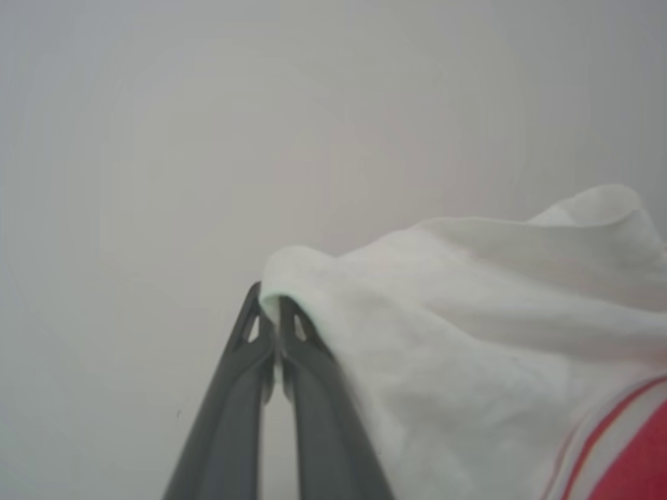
How far does the camera sit from point (234, 158)? Answer in inches.
13.6
How much distance separates the camera from point (393, 27)? Answer in inches.
13.9
What's the length of the vector from point (234, 158) to point (142, 389)? Answer in inches.
10.0
Compute the depth of point (133, 362) in camera coordinates. Answer in inches.
13.9
How far from the camera would you say point (273, 43) is? Answer in inches.
13.3
Need depth of point (114, 174) from the camera. Answer in inches.
12.9
